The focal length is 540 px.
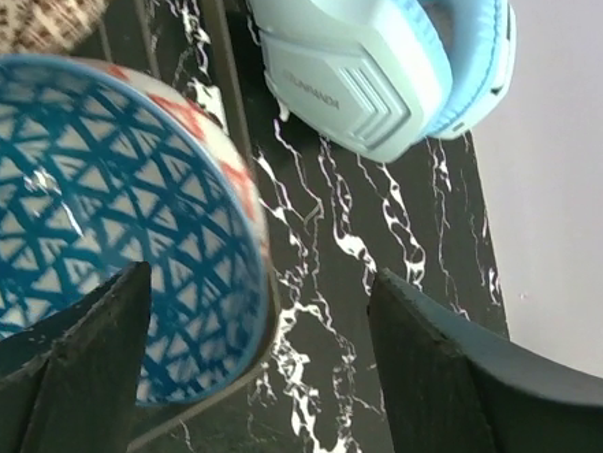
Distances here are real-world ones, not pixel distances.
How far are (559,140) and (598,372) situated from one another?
9.33 inches

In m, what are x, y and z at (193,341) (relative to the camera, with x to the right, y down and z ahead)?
(-0.036, 0.038, 0.178)

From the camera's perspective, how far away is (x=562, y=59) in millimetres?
463

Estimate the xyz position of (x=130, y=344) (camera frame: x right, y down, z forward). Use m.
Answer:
(-0.040, 0.028, 0.124)

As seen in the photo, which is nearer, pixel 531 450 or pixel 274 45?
pixel 531 450

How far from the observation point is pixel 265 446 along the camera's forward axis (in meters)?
0.343

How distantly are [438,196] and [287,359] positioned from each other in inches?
7.81

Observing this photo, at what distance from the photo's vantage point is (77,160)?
17.5 centimetres

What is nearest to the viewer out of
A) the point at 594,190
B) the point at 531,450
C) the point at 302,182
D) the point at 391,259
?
the point at 531,450

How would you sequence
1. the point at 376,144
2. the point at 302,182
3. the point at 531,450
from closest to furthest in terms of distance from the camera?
the point at 531,450 < the point at 376,144 < the point at 302,182

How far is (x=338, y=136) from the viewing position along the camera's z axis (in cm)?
31.9

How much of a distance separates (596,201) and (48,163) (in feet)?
1.530

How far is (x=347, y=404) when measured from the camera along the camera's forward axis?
1.286 ft

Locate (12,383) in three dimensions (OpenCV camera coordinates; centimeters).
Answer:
(-3.9, 2.2, 7.1)

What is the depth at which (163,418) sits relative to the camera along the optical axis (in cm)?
29.4

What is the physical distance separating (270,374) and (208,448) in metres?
0.058

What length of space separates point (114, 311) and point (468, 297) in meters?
0.428

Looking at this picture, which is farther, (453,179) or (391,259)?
(453,179)

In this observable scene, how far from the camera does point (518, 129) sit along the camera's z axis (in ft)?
1.672

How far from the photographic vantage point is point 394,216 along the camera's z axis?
42.2 centimetres

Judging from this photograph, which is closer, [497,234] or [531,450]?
[531,450]

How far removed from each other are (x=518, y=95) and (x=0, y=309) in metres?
0.463

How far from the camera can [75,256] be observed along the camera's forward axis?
18.9 cm
